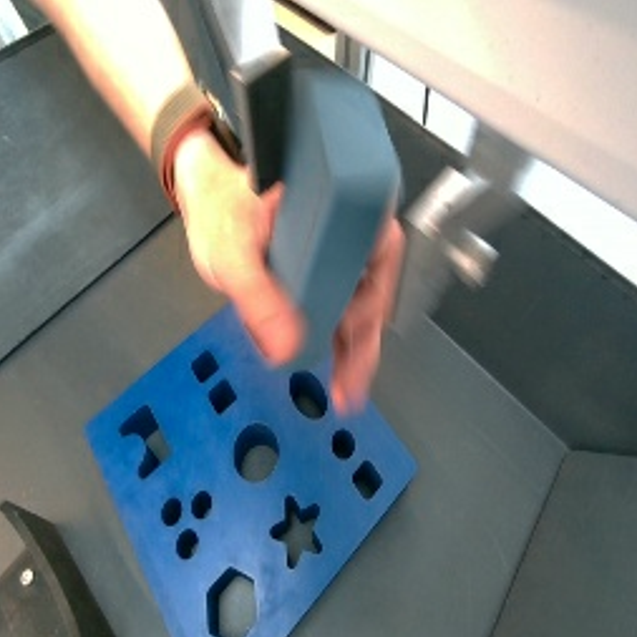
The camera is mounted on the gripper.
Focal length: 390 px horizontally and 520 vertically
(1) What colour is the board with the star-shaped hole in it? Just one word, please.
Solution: Blue
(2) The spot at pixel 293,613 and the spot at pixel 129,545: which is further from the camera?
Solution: spot at pixel 129,545
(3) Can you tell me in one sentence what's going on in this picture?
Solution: A person's hand holds a blue-grey block near a gripper, above a flat board with variously shaped holes cut into it, lying on a dark grey surface.
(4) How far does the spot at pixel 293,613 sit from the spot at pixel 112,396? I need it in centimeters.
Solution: 26.8
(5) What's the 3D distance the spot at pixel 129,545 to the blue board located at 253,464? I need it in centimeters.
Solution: 13.0
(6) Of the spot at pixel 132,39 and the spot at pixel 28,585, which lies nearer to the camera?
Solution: spot at pixel 132,39
